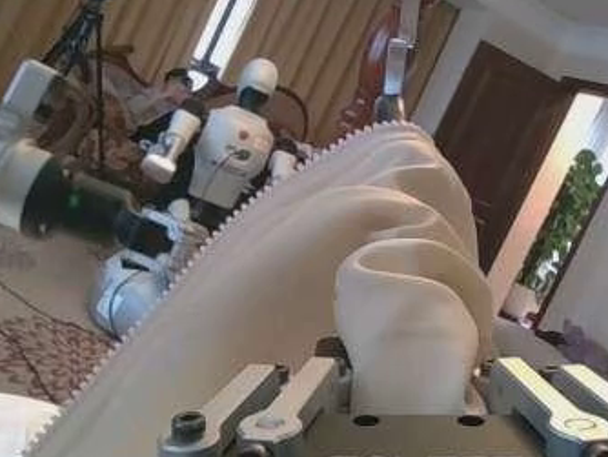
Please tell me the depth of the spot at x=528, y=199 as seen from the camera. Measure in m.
It's roughly 5.338 m from the lens.
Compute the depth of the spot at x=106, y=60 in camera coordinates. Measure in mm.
Roughly 4474 mm.
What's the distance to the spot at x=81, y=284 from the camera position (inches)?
I'd say 118.1 in.
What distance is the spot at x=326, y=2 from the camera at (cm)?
The depth is 515.5 cm.
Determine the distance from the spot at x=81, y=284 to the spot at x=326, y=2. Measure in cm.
approx 305.7 cm
